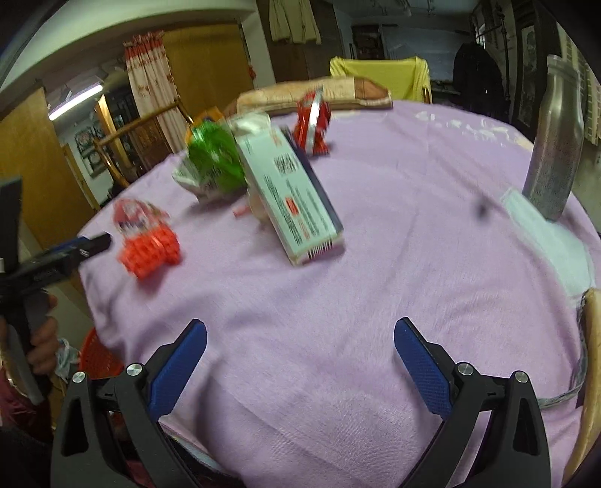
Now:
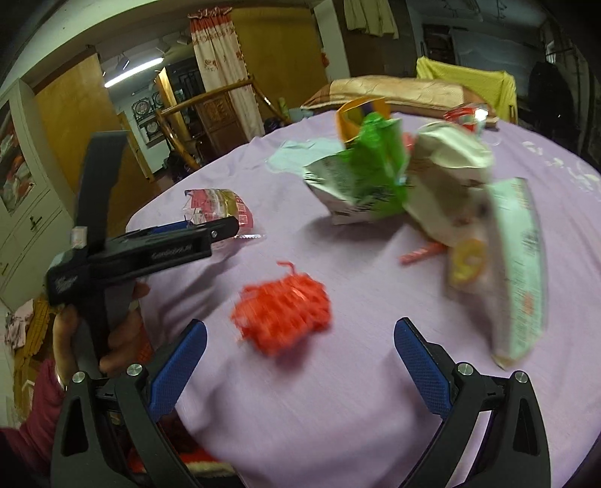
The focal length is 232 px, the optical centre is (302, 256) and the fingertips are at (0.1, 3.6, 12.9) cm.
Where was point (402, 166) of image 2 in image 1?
[236, 152]
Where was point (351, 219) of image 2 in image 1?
[209, 198]
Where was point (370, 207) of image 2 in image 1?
[213, 185]
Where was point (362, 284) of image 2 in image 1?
[208, 234]
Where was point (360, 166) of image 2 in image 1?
[195, 159]
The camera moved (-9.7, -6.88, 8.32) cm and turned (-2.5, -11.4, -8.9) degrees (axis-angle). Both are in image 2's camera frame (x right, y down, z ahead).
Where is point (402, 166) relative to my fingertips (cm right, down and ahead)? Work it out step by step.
Match in image 1: (236, 152)
Lens distortion: too large to triangulate
Estimated depth ~ 17.5 cm
Right of the camera ~ 8.6 cm
Down from the camera ~ -7.7 cm
Offset = (right, down, depth) - fingertips = (8.6, -7.7, 17.5) - (0.1, 3.6, 12.9) = (8.5, -11.3, 4.6) cm
Would closing now pinch that exact spot? no
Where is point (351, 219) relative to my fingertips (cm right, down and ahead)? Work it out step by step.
Match in image 1: (209, 198)
Lens distortion: too large to triangulate
Estimated depth ~ 20.8 cm
Right of the camera = (x - centre x) * depth / focal length = (351 - 302) * 20.8 / 232 = 4.4 cm
Down from the camera = (y - centre y) * depth / focal length = (219 - 256) * 20.8 / 232 = -3.3 cm
Offset = (right, down, depth) - fingertips = (4.4, -3.3, 20.8) - (0.1, 3.6, 12.9) = (4.3, -6.9, 7.9) cm
Would closing now pinch that exact spot? no
